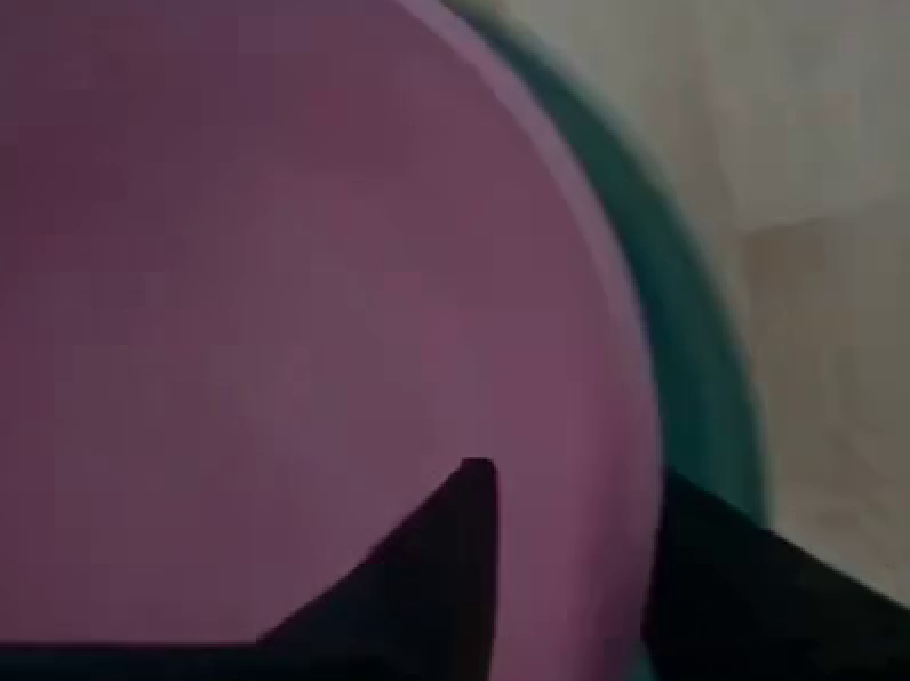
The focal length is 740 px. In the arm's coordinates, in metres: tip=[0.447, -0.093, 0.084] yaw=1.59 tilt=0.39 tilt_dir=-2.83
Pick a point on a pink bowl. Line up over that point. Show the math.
Pink bowl: at (174, 334)
Spot straight below the gripper: (577, 447)
Error right in the image ≈ -0.078 m
Error up in the image ≈ 0.025 m
Image right, in the arm's axes = (cos(yaw), sin(yaw)) = (cos(1.59), sin(1.59)) = (-0.019, 1.000)
Image up, in the arm's axes = (-sin(yaw), cos(yaw)) = (-1.000, -0.019)
Move = error right × image right + error up × image up = -0.078 × (-0.019, 1.000) + 0.025 × (-1.000, -0.019) = (-0.024, -0.078) m
Target = tip + move = (0.447, -0.093) + (-0.024, -0.078) = (0.423, -0.171) m
Distance to move = √((-0.024)² + (-0.078)²) = 0.082 m
Lined up before moving (within 0.02 m)? 0.082 ≥ 0.02, so no
